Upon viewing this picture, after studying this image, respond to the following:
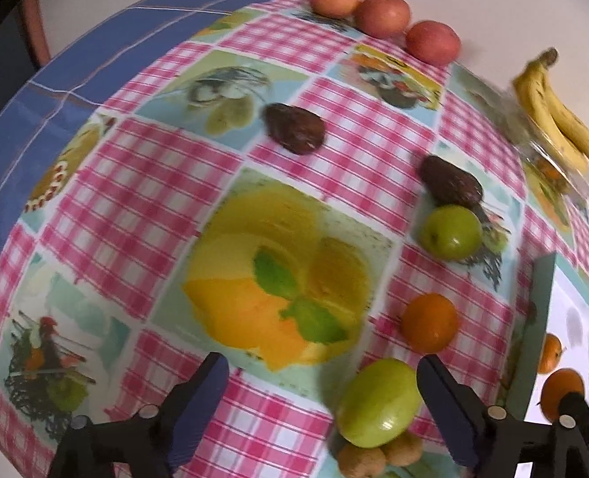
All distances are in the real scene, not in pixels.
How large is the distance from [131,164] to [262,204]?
0.11 metres

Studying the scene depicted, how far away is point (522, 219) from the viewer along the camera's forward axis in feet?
0.68

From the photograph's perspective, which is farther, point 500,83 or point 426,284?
point 500,83

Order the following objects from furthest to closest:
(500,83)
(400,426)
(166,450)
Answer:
(500,83)
(400,426)
(166,450)

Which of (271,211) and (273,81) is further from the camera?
(273,81)

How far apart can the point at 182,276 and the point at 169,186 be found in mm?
63

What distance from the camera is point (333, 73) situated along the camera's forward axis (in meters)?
0.23

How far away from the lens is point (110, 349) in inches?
4.93

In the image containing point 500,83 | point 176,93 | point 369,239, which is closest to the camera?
point 369,239

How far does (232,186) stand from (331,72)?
0.523 ft

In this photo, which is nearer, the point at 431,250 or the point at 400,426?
the point at 400,426

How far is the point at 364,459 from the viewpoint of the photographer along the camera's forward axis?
0.335ft

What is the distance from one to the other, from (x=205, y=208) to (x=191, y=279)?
4.5 cm

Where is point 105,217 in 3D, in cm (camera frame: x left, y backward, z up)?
(12.9, -15.4, 1.9)

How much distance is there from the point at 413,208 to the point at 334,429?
0.524ft

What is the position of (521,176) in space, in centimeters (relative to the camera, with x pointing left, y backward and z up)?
(-25.4, -22.9, 8.4)

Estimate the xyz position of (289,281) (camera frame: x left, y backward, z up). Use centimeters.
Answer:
(0.3, -15.6, -2.4)

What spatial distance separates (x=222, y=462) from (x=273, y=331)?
8.3 centimetres

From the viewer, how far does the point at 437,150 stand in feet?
0.70

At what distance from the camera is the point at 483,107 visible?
28.0cm

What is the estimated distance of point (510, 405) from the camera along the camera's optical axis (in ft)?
0.42

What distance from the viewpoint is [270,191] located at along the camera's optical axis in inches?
6.91

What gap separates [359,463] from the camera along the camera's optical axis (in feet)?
0.33
